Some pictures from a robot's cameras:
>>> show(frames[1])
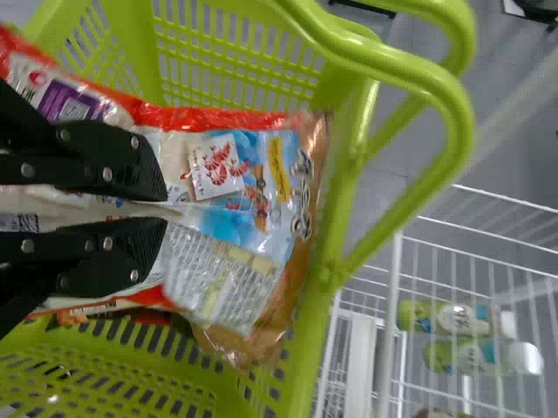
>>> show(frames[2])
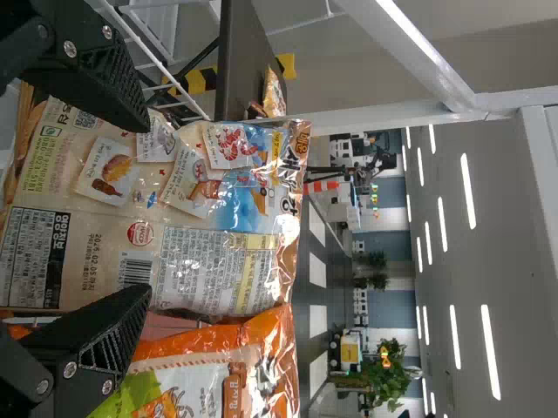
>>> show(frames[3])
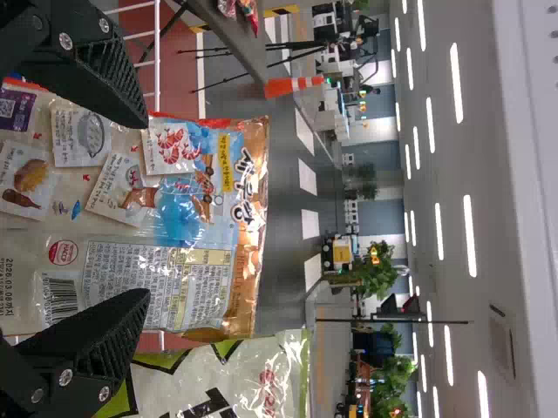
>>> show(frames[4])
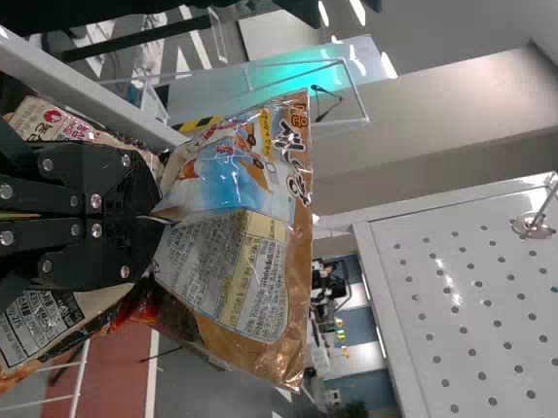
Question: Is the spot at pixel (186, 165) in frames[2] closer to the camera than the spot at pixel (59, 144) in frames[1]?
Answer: No.

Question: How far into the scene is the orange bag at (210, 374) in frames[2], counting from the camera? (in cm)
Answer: Approx. 19.8cm.

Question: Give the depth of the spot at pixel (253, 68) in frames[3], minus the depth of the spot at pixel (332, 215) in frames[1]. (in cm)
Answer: 123.5cm.

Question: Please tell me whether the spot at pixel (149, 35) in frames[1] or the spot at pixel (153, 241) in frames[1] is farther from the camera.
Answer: The spot at pixel (149, 35) in frames[1].

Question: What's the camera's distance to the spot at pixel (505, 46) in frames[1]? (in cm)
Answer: Approx. 176.2cm.

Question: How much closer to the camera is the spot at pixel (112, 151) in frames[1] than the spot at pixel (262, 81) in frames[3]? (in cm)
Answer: 148.4cm.

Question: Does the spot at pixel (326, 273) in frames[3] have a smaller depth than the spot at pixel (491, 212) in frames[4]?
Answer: No.

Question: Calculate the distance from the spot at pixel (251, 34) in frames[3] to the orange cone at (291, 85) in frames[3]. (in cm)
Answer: Approx. 275.9cm.

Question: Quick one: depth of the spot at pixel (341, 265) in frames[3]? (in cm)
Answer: Approx. 818.7cm.

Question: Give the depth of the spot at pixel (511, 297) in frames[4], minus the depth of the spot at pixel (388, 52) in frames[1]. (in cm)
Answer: 17.3cm.

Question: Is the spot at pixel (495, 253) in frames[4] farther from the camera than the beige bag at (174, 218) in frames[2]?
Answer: Yes.

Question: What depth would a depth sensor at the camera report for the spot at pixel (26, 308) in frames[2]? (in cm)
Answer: Approx. 20.2cm.

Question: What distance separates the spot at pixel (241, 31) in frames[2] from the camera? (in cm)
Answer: Approx. 117.3cm.

